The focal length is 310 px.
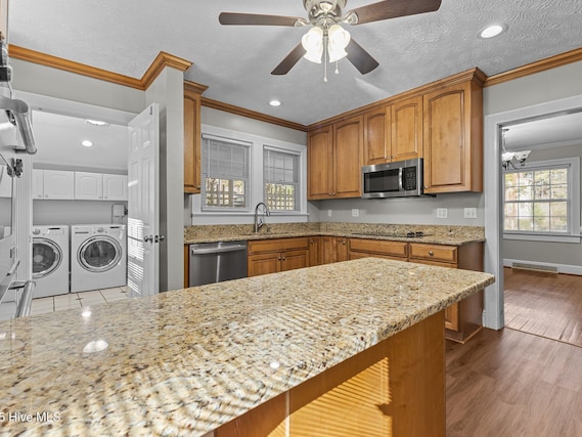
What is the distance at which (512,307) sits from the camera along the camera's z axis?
11.9 ft

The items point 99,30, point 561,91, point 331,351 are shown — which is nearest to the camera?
point 331,351

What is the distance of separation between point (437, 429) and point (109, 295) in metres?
5.11

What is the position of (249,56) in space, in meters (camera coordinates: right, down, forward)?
(-0.36, -1.38, 2.60)

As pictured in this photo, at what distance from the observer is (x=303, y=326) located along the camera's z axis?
593 mm

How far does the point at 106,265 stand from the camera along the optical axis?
5230 mm

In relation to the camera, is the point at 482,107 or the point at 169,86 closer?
the point at 169,86

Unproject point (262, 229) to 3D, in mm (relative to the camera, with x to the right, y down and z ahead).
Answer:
(-389, 155, 4181)

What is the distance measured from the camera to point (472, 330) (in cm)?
287

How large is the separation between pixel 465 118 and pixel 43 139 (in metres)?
6.07

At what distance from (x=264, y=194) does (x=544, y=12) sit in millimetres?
3235

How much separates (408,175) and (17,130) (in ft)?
10.6

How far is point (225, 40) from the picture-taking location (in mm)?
2362

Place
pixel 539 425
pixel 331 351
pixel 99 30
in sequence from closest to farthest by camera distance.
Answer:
pixel 331 351 → pixel 539 425 → pixel 99 30

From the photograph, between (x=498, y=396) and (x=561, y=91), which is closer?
(x=498, y=396)

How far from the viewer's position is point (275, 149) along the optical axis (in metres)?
4.39

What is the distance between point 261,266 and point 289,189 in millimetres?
1574

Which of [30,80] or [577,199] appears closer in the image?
[30,80]

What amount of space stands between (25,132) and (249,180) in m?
3.15

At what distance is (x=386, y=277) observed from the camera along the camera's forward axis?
1027 millimetres

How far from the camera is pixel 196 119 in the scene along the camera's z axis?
3.16m

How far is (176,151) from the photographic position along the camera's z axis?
270cm

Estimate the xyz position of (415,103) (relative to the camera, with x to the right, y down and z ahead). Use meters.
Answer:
(1.37, -1.26, 3.33)
